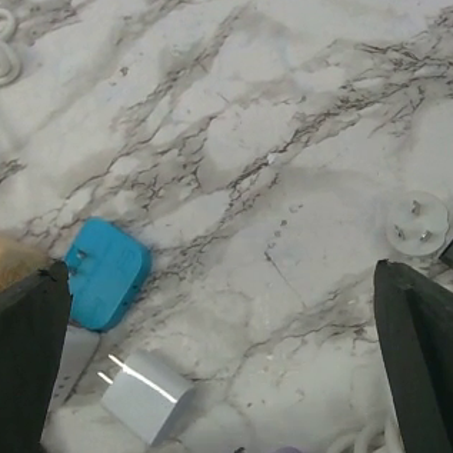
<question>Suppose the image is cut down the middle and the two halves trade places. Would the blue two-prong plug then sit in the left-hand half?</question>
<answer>No</answer>
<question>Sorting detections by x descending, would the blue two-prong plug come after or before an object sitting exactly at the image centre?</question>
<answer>After</answer>
